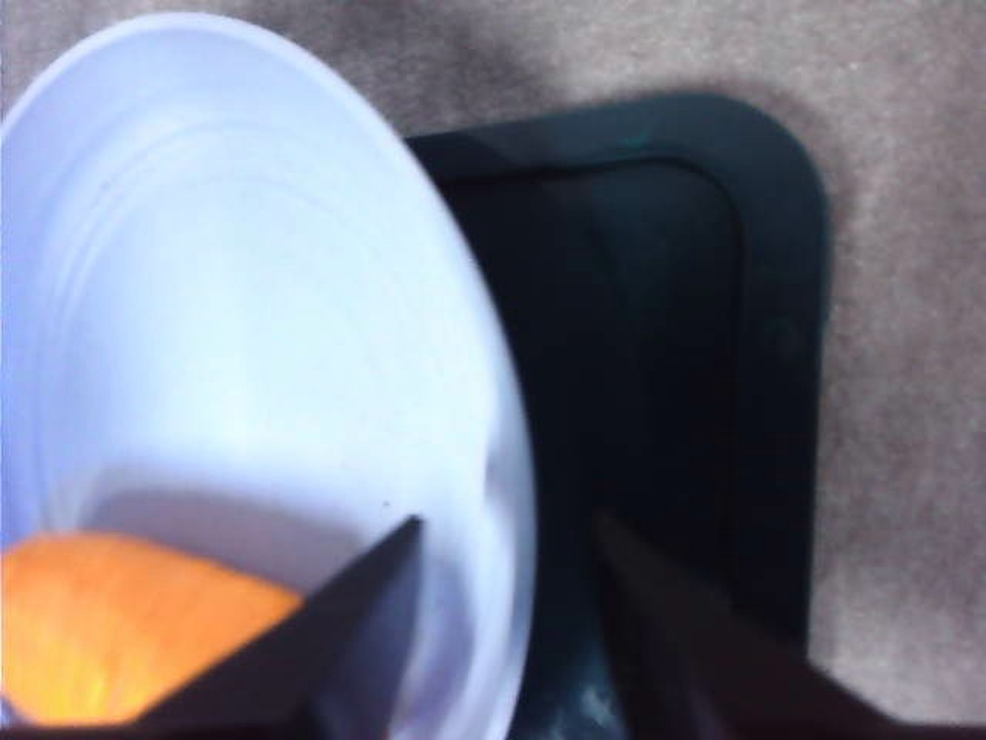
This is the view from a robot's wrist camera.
Q: Is the arm lined up on the carrot, give or take 0.05 m?
A: nope
Q: Advance the TCP 0.03 m along its approach direction: would it remain short of the carrot?
A: nope
